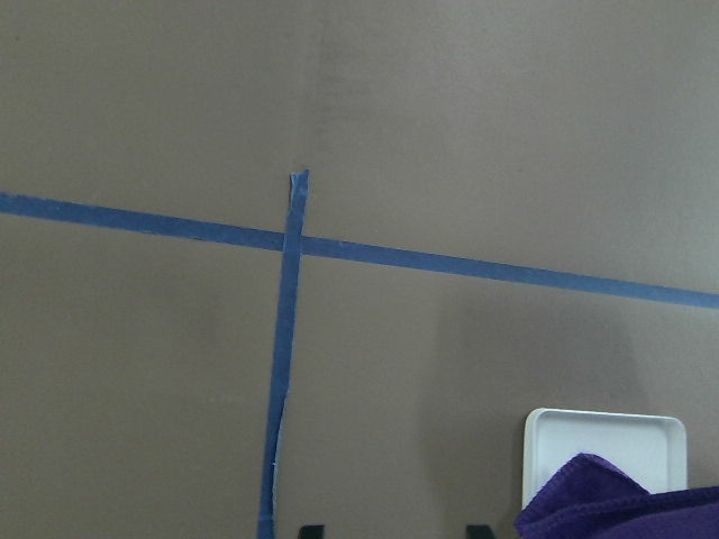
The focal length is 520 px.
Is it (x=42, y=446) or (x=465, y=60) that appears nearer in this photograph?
(x=42, y=446)

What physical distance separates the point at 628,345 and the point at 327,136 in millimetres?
220

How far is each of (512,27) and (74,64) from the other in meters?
0.26

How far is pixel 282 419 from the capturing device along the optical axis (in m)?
0.26

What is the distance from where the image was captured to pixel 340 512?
26.5 centimetres

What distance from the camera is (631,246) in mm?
332

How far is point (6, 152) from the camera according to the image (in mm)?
252

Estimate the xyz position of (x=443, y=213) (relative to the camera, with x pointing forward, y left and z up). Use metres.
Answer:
(0.303, -0.048, 0.034)

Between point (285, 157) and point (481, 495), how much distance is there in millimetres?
212

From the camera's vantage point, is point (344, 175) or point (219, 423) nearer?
point (219, 423)

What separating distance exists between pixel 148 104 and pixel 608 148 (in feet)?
0.92

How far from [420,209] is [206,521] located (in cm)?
19.6

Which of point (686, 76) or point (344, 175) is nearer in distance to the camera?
point (344, 175)

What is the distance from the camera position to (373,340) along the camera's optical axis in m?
0.28

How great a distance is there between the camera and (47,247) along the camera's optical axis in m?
0.25

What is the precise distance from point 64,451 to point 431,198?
227mm

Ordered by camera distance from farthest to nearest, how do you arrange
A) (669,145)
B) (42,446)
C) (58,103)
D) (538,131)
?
(669,145) > (538,131) > (58,103) > (42,446)

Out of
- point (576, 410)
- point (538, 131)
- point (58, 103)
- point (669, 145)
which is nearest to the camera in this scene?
point (58, 103)

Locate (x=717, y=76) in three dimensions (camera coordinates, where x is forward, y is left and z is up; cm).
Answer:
(37.3, -25.7, 14.1)

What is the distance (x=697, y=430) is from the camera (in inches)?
12.66

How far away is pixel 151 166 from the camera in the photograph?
0.878 feet

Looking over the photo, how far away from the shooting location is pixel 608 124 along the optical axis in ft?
1.12

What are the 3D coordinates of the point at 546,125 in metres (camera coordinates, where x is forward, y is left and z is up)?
(0.330, -0.118, 0.093)
